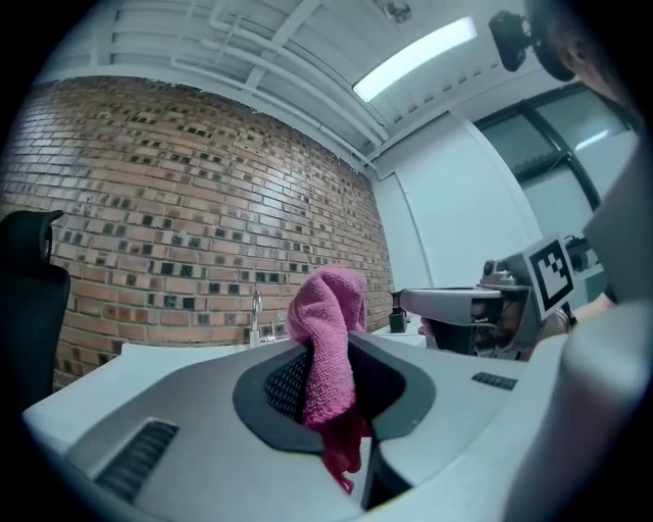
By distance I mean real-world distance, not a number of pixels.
distance from the spot at (x=287, y=128) to the spot at (x=342, y=211) ... 880 millimeters
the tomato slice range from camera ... no tomato slice in this image
depth of the spot at (x=383, y=356) ... 70 millimeters
lens-to-cloth distance ... 87 millimeters
